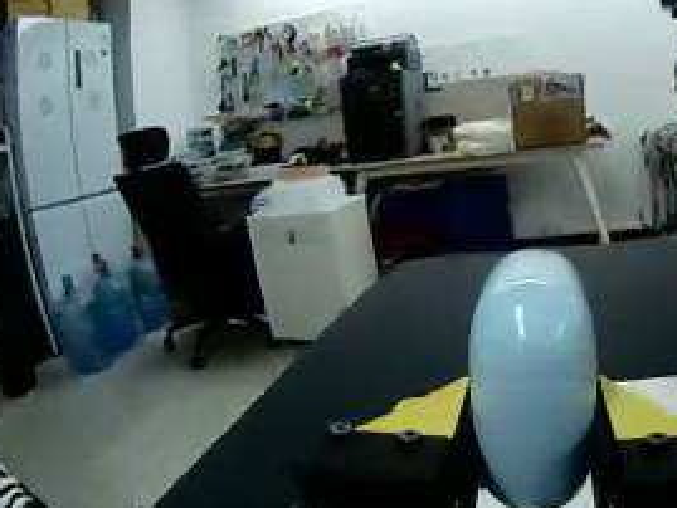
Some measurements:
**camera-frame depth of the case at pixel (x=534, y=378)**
I'd say 83mm.

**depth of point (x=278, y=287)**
I'd say 2459mm.

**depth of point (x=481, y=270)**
I'd say 626mm.

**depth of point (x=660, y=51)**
I'd say 2401mm.

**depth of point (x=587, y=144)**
I'd say 2189mm.

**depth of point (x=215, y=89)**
I'd say 3770mm.

